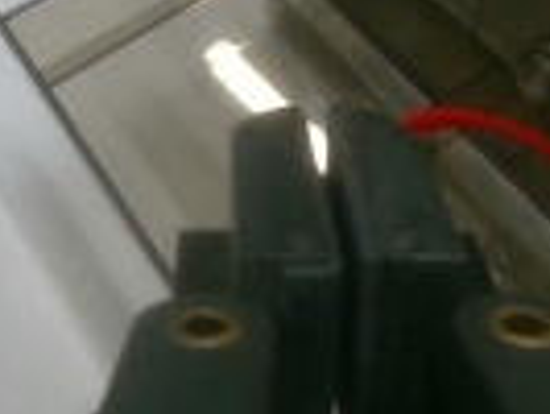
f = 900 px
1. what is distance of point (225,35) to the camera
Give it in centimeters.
Approximately 27.0 centimeters.
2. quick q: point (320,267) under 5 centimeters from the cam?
No.
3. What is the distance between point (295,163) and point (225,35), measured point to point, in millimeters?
Approximately 182 millimeters.
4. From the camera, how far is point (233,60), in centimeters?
Approximately 26.4 centimeters.
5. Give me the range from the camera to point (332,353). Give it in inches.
Approximately 3.2 inches.
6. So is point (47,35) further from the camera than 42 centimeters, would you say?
No.
